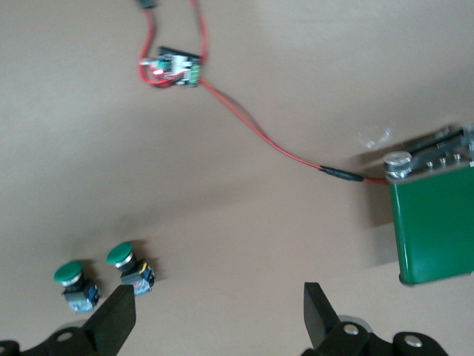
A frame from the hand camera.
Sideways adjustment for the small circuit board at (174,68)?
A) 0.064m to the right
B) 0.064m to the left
B)
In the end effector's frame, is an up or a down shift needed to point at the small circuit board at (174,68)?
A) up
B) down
A)
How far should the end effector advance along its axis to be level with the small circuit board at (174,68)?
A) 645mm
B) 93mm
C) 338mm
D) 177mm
D)
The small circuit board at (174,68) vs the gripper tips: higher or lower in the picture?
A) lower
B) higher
B)
